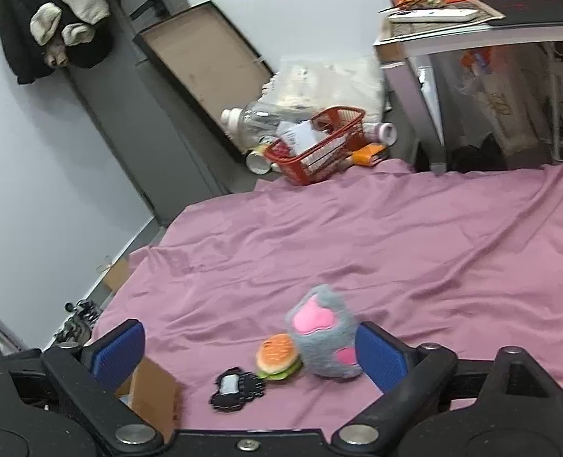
**Question:** Tell me the distance between the camera and the point at (x=227, y=321).
**Answer:** The camera is 20.1 inches from the point at (x=227, y=321).

**Question:** Calculate the distance from the point at (x=454, y=121) to the point at (x=455, y=98).
**Answer:** That's roughly 2.9 inches.

**Question:** Range to the point at (x=436, y=44)?
**Answer:** About 18.7 inches.

